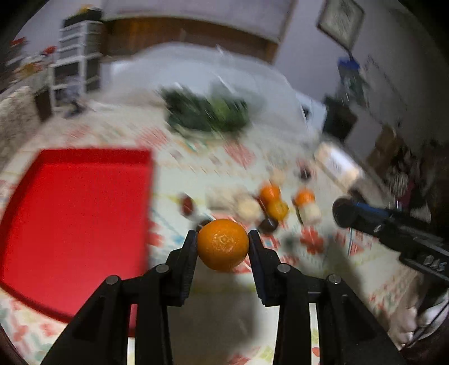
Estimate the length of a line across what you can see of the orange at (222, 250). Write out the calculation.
True size: about 3.8 cm
Opposite edges: (222, 218), (222, 272)
Size in pixels = 272 - 218 = 54 px
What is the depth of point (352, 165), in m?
0.382
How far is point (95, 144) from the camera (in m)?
0.257
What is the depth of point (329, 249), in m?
0.236
